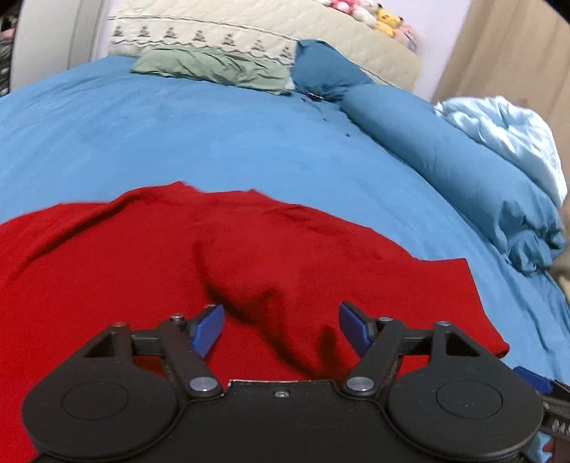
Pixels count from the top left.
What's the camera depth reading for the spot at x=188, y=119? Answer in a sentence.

I'd estimate 42 centimetres.

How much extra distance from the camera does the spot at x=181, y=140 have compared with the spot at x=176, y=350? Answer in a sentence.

That's about 27 centimetres.

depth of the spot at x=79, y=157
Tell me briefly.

Depth: 23 centimetres.

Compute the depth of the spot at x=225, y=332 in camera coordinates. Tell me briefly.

Around 15 centimetres.

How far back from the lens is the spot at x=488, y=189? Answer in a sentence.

Its depth is about 40 centimetres.

